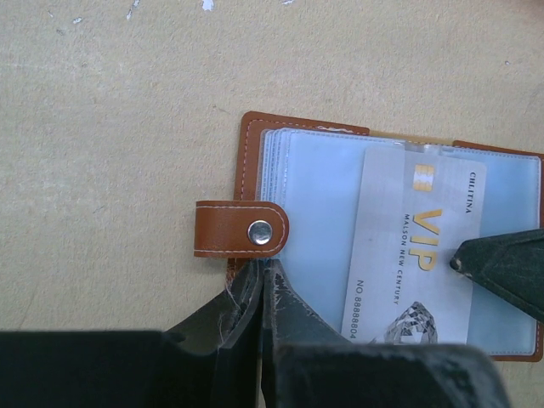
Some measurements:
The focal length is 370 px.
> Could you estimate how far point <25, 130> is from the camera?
About 14.4 cm
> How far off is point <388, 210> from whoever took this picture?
About 15.6 cm
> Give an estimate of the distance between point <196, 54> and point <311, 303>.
About 11.6 cm
